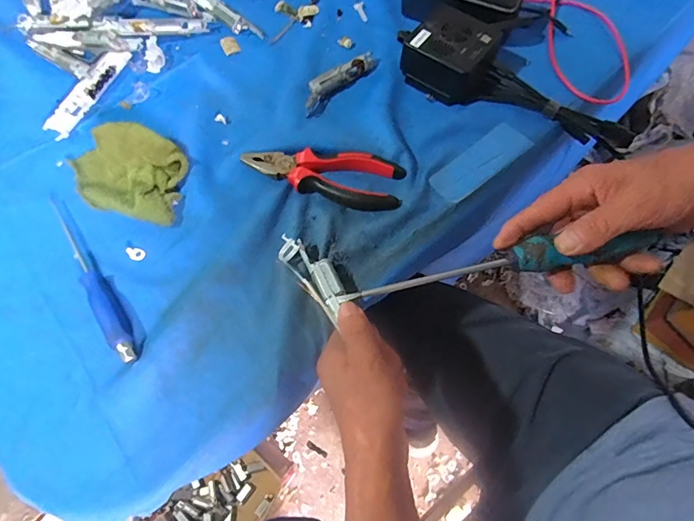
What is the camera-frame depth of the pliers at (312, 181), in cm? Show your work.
Edges: (247, 152), (402, 179)
Actual span parallel to the image plane ≈ 15.6 cm
Span in pixels = sqrt((402 - 247)^2 + (179 - 152)^2) = 157 px
Focal length ≈ 430 px
Distance from the camera = focal length * actual span / span in pixels = 430 * 15.6 / 157 = 42.7 cm
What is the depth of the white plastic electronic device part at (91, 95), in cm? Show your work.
Edges: (127, 51), (56, 140)
Actual span parallel to the image plane ≈ 12.7 cm
Span in pixels = sqrt((127 - 56)^2 + (140 - 51)^2) = 114 px
Distance from the camera = focal length * actual span / span in pixels = 430 * 12.7 / 114 = 47.9 cm
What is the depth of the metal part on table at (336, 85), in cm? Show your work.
Edges: (305, 106), (371, 53)
Actual span parallel to the image plane ≈ 9.3 cm
Span in pixels = sqrt((371 - 305)^2 + (106 - 53)^2) = 85 px
Distance from the camera = focal length * actual span / span in pixels = 430 * 9.3 / 85 = 47.0 cm
